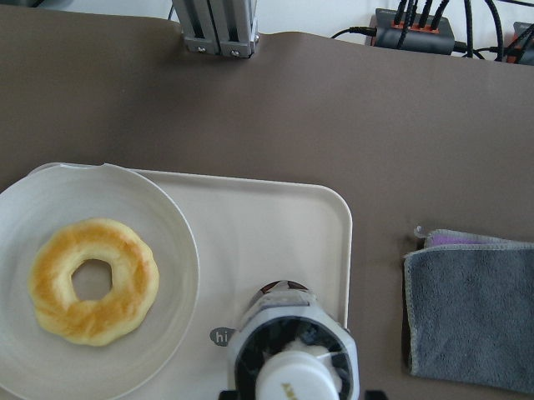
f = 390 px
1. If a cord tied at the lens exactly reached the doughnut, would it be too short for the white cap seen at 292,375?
No.
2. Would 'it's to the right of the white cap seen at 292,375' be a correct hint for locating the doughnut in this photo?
No.
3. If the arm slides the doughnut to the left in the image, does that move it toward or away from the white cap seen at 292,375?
Away from.
